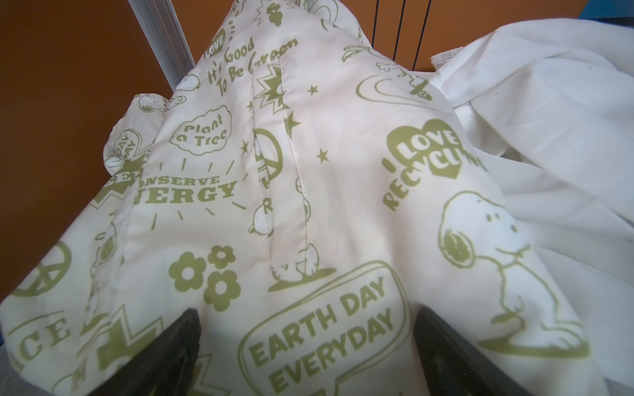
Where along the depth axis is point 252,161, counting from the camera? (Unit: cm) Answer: I'd estimate 13.5 cm.
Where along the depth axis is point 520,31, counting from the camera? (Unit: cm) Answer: I'd estimate 17.5 cm.
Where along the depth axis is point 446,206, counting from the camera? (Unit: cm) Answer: I'd estimate 7.8 cm.
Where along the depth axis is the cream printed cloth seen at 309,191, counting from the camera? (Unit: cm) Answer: I'd estimate 10.8 cm.
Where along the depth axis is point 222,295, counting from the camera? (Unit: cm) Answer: I'd estimate 9.9 cm.
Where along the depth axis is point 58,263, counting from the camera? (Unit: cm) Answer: I'd estimate 12.2 cm.
